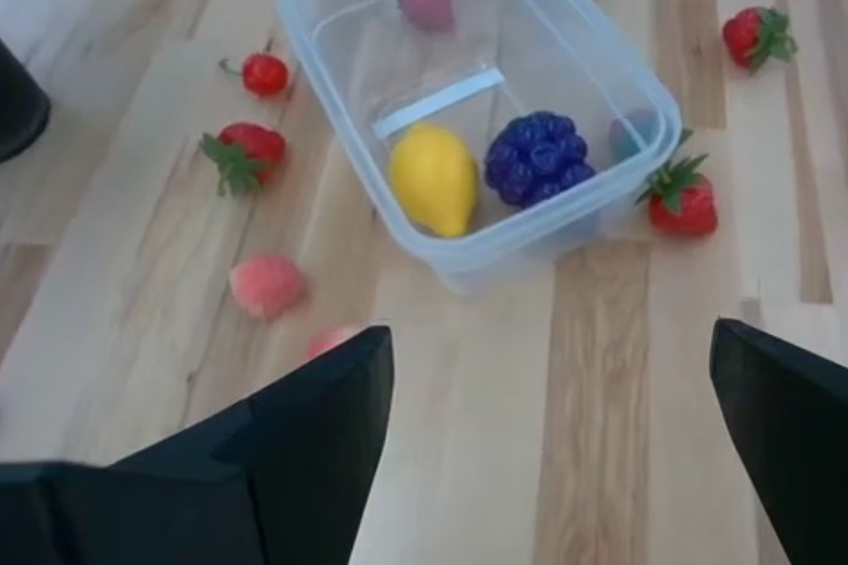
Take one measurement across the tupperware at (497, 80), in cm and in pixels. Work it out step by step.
Real size ~ 12.6 cm
Edge pixels: (348, 155), (610, 24)
Size in the image = sqrt((610 - 348)**2 + (155 - 24)**2) = 293 px
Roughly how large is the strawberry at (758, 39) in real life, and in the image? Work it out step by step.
Real size ~ 3.1 cm
Edge pixels: (748, 7), (766, 60)
Size in the image = sqrt((766 - 748)**2 + (60 - 7)**2) = 56 px
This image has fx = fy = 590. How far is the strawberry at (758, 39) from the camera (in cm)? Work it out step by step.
Depth = focal length * real size / size in the image = 590 * 3.1 / 56 = 32.7 cm
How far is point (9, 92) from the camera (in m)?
0.315
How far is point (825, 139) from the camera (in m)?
0.321
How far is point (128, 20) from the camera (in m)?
0.382
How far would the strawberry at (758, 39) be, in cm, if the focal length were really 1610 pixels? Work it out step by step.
Depth = focal length * real size / size in the image = 1610 * 3.1 / 56 = 89.1 cm
